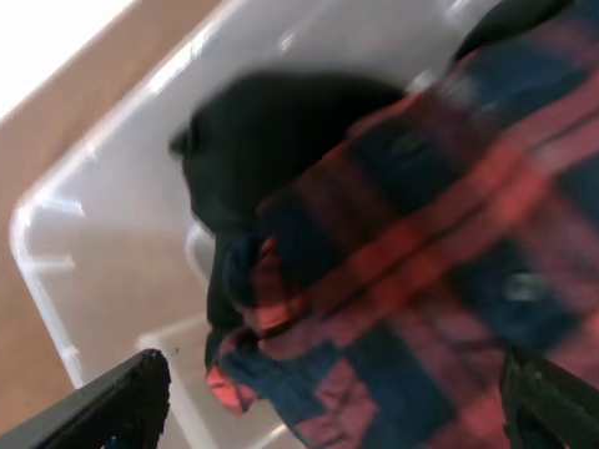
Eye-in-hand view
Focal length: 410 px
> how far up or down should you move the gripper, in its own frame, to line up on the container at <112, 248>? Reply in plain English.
Move 64 mm down.
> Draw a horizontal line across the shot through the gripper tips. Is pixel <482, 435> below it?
Yes.
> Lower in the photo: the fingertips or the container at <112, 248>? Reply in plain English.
The fingertips are lower in the photo.
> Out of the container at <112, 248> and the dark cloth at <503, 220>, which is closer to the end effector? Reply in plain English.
It would be the dark cloth.
